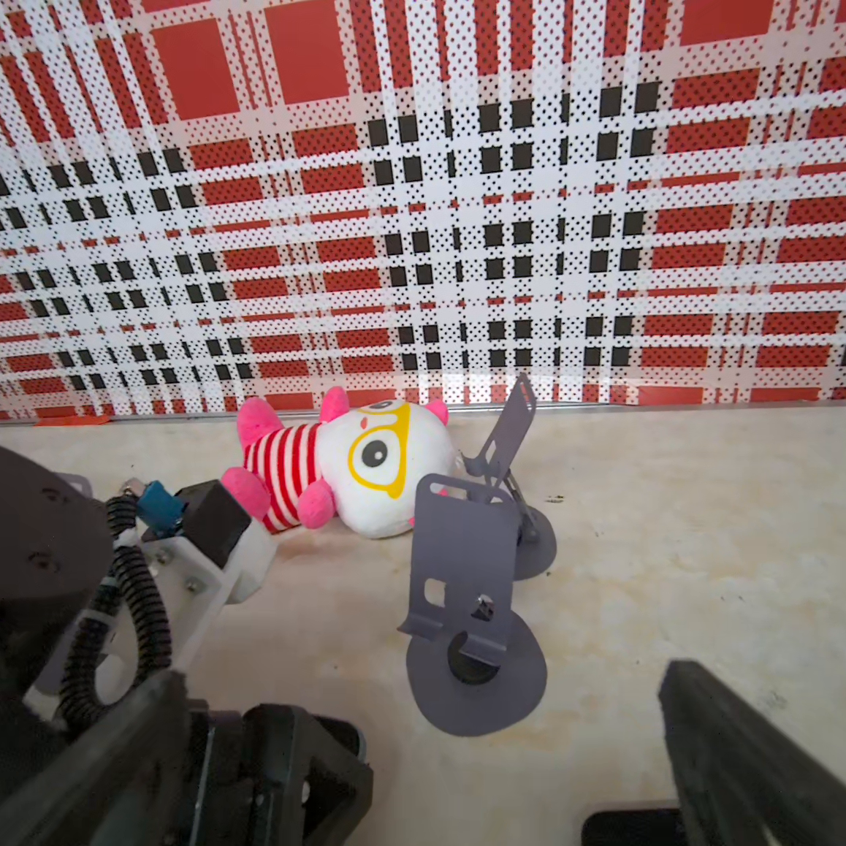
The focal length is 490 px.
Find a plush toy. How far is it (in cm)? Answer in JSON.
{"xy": [345, 464], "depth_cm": 37.6}
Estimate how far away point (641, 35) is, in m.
0.416
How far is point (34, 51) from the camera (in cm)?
48.4
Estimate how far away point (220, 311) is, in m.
0.612
